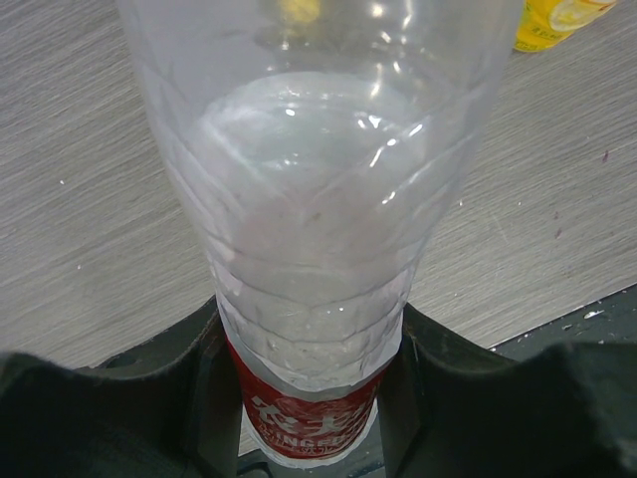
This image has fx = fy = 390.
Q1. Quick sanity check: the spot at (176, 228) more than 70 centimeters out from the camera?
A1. no

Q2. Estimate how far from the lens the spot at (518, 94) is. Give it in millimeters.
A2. I'd say 315 millimeters.

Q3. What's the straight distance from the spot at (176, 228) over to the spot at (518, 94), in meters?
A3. I'd say 0.303 meters.

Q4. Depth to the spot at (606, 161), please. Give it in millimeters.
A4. Somewhere near 322 millimeters.

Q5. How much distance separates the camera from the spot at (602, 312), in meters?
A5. It's about 0.337 meters away.

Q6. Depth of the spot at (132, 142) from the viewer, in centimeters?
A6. 32.1 centimeters from the camera.

